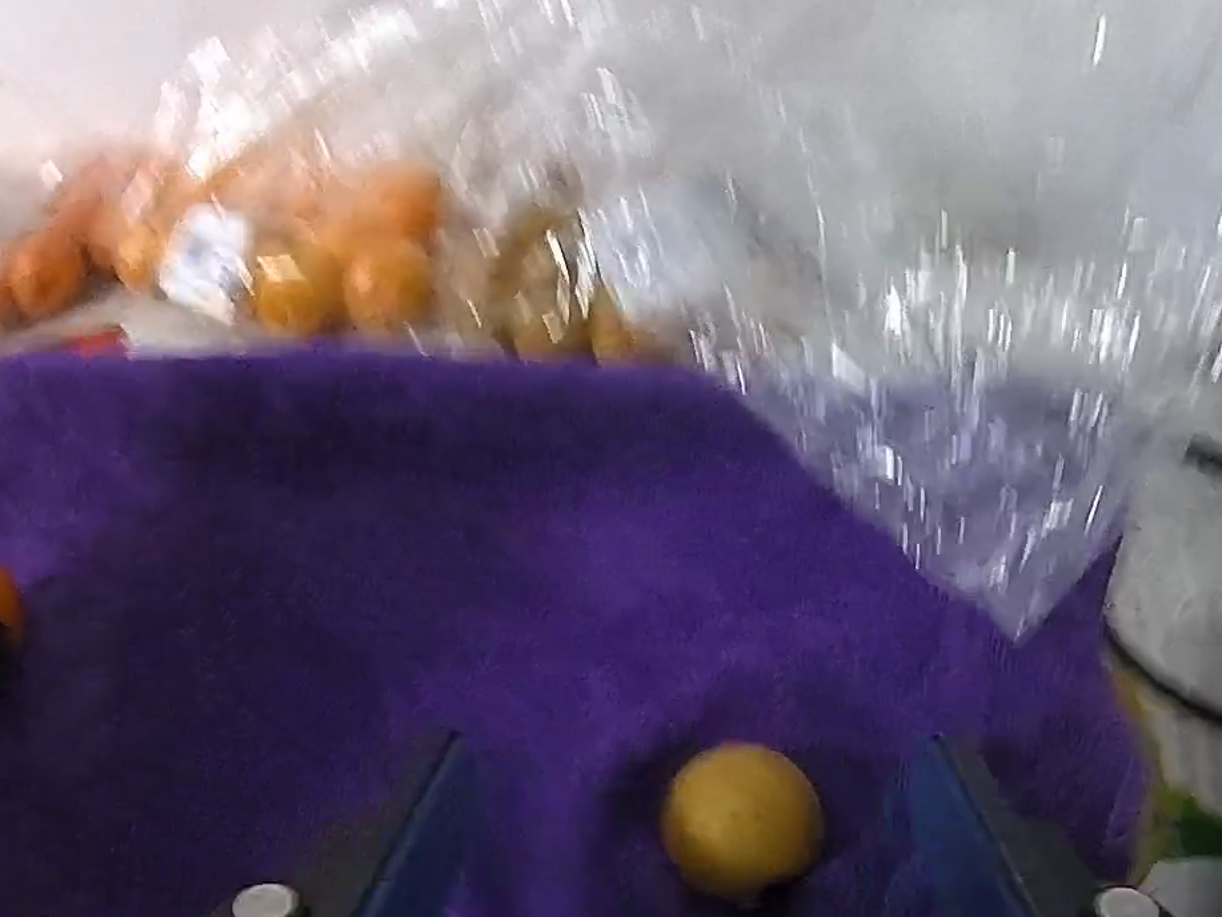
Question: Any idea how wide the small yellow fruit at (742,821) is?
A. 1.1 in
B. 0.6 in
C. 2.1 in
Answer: A

